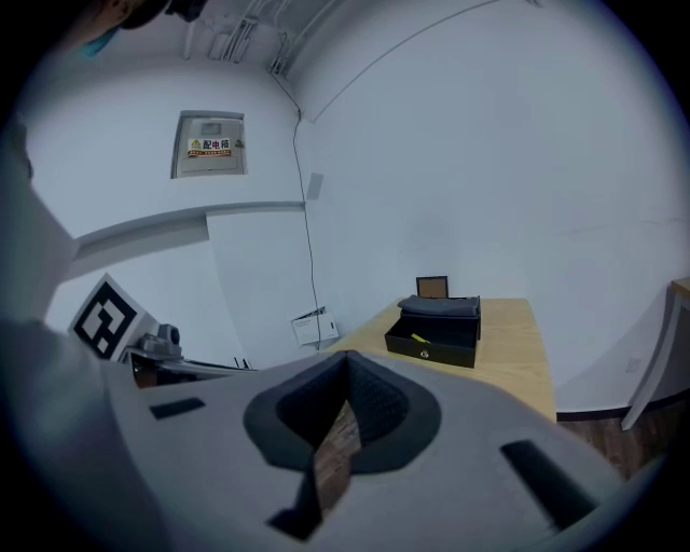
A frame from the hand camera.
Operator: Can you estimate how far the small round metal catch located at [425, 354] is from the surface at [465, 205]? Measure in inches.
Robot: 22.7 inches
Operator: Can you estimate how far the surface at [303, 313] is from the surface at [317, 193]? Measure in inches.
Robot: 34.4 inches
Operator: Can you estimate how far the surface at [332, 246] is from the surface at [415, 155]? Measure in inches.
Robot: 29.4 inches
